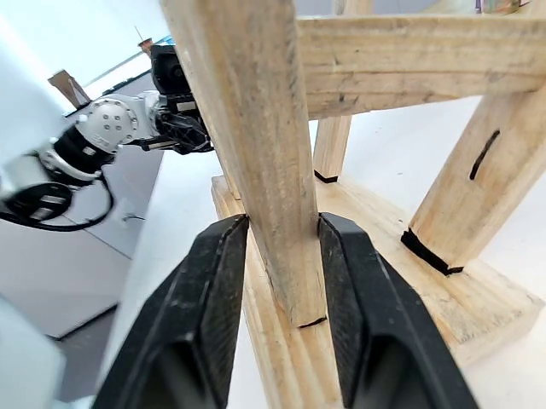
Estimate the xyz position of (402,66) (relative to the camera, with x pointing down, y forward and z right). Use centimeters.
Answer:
(-4.5, 7.9, 3.8)

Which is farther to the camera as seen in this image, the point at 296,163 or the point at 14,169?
the point at 14,169

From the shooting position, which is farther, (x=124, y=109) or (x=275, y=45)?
(x=124, y=109)

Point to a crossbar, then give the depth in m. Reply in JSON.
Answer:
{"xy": [426, 55], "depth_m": 0.079}

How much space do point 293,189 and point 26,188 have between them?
37.8 centimetres

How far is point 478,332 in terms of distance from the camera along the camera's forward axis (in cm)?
13.2

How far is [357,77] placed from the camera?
7.8cm

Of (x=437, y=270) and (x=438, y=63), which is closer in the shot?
(x=438, y=63)

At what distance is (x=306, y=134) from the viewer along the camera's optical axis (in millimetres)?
78

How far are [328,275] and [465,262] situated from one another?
0.126 meters

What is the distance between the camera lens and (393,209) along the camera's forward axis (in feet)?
0.762

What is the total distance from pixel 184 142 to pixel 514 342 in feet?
1.086

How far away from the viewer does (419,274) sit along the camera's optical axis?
0.548ft

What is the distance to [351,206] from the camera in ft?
0.806

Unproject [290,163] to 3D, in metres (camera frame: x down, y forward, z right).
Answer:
(-0.016, 0.081, 0.004)

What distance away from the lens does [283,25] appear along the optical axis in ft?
0.199

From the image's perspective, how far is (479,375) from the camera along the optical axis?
0.449ft

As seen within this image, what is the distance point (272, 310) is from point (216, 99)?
0.400ft
